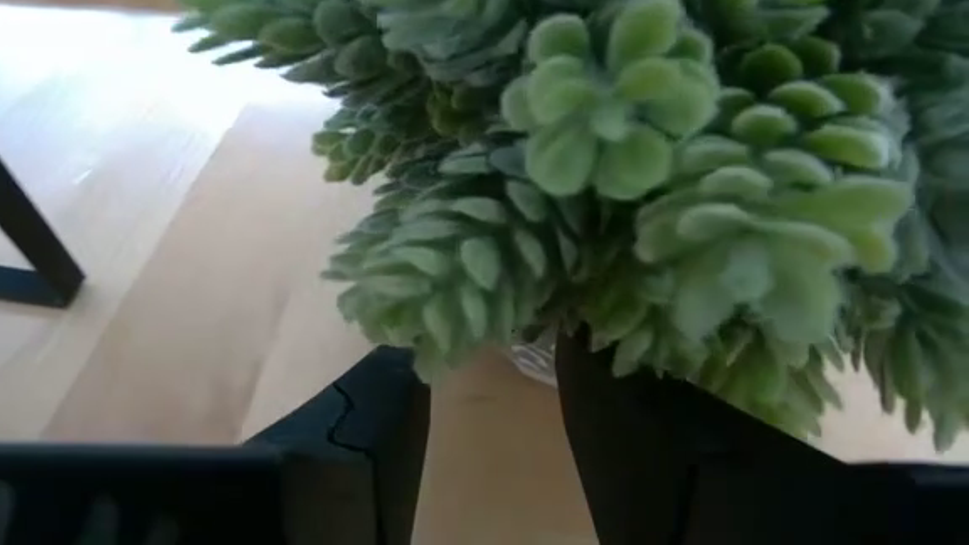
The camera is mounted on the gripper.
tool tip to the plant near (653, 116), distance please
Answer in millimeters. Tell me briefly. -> Straight-line range from the fingertips to the plant near (653, 116): 63 millimeters.
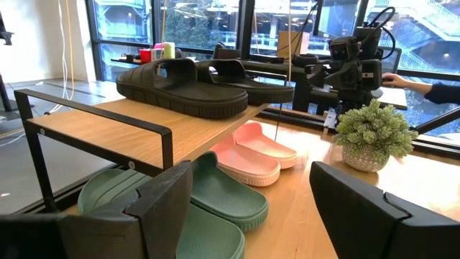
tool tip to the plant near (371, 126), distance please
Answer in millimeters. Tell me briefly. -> Straight-line range from the fingertips to the plant near (371, 126): 426 millimeters.
